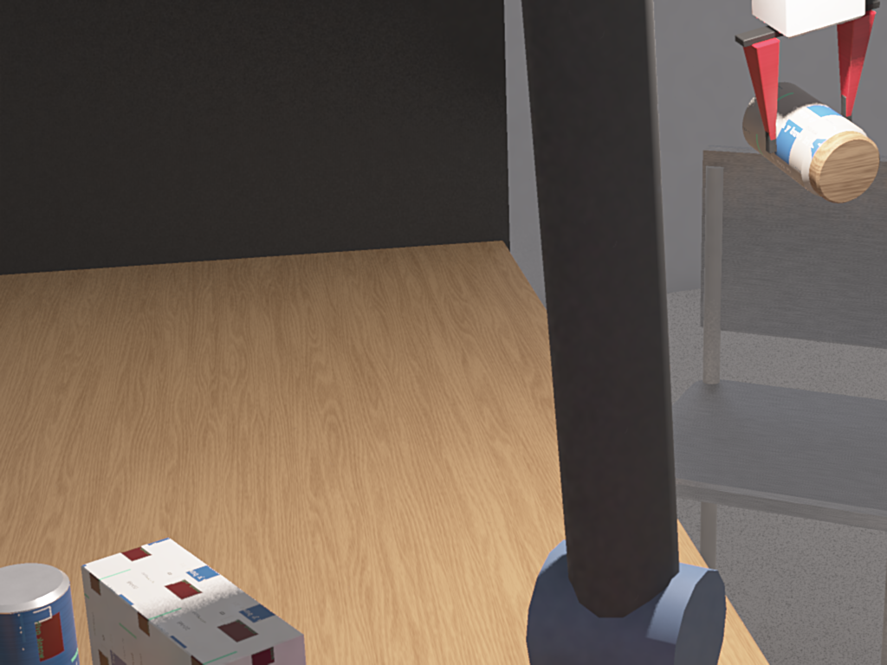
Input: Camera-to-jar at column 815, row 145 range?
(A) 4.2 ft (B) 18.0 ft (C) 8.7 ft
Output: A
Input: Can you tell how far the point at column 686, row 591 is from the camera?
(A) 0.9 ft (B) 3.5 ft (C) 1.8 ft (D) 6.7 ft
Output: B
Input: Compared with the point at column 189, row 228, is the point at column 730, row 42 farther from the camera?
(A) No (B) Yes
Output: B
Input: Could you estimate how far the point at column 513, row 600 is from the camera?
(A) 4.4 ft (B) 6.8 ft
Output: A
